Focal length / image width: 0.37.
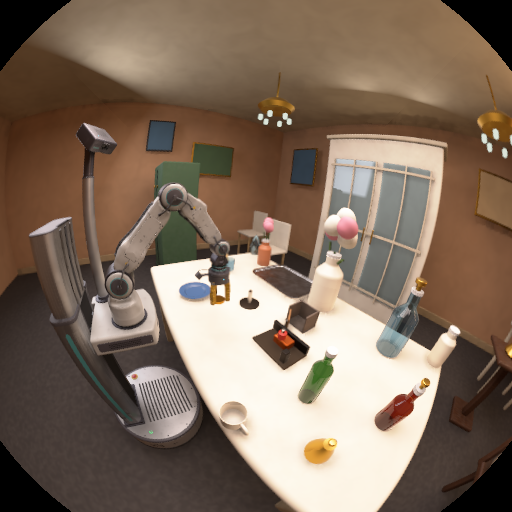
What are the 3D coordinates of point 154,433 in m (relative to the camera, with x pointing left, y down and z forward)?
(0.530, 0.927, 0.577)

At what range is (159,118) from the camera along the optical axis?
255.3 cm

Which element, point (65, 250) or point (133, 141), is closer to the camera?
point (65, 250)

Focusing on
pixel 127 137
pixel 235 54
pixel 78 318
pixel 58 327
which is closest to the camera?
pixel 58 327

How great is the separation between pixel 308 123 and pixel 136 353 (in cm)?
473.2

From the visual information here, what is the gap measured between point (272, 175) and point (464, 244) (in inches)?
172.37

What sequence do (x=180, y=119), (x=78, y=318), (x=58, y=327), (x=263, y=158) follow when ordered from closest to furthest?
(x=58, y=327)
(x=78, y=318)
(x=180, y=119)
(x=263, y=158)

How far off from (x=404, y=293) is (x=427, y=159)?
4.977 ft

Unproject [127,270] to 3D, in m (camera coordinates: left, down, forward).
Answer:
(0.413, 0.047, 0.513)

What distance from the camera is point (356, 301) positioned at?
223.3 cm

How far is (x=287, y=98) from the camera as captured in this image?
90.68 inches

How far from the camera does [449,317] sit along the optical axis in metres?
1.786

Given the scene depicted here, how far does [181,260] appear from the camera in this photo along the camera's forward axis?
2406 millimetres

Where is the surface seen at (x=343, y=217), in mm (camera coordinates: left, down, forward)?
(-444, -195, 882)

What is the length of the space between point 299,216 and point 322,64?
10.808 ft

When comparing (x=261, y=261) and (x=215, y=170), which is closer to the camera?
(x=261, y=261)

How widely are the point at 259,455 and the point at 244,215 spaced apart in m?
4.419

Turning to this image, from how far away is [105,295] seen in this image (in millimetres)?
636

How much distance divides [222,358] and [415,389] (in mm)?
693

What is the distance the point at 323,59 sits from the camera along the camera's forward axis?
114.7 centimetres

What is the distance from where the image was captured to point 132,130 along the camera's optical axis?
2.365 meters

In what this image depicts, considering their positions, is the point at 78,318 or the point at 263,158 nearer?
the point at 78,318

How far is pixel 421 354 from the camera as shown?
25.50 inches
